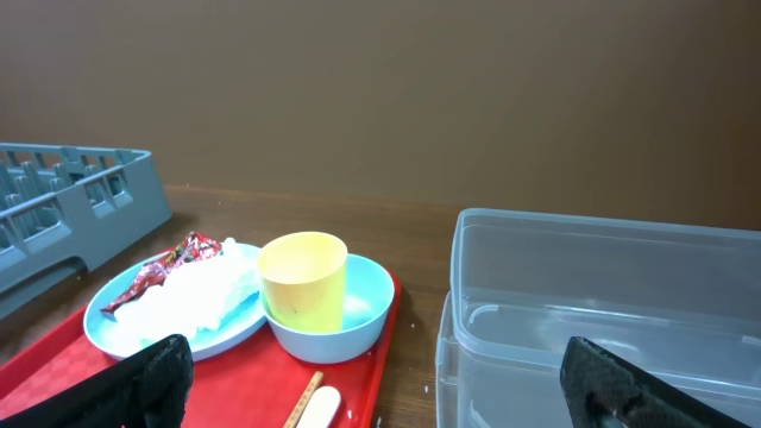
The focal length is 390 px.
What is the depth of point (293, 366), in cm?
32.8
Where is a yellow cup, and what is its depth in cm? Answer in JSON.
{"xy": [302, 259], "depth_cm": 34.6}
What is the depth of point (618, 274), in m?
0.361
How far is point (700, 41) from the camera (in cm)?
47.1
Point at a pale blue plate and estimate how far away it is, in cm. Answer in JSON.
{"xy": [212, 342], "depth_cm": 34.8}
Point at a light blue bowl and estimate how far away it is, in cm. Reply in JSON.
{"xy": [321, 348], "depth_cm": 31.0}
